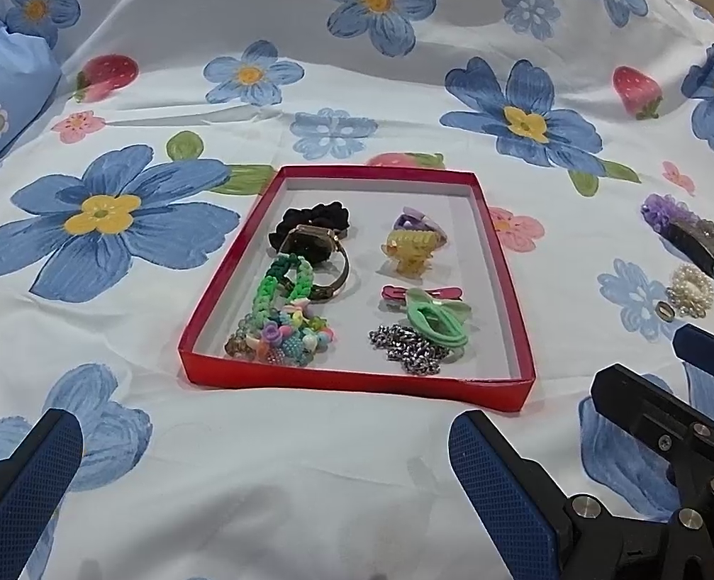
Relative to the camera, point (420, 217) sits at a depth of 39.7 centimetres.
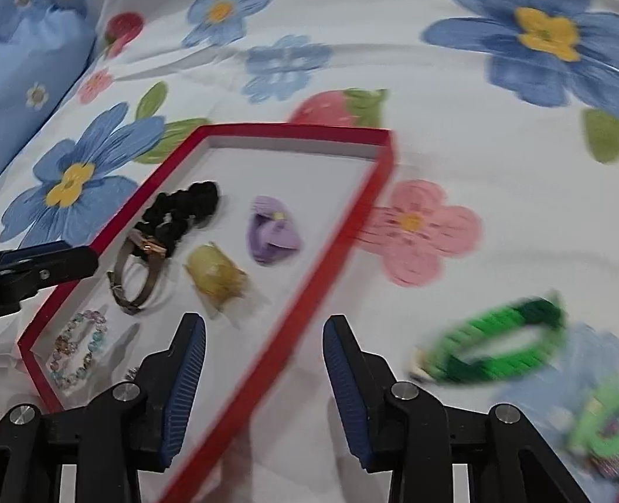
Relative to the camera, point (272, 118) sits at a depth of 35.3 centimetres.
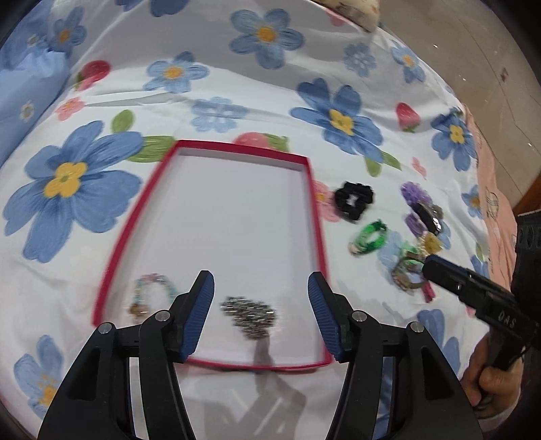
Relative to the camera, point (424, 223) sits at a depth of 35.2 centimetres.
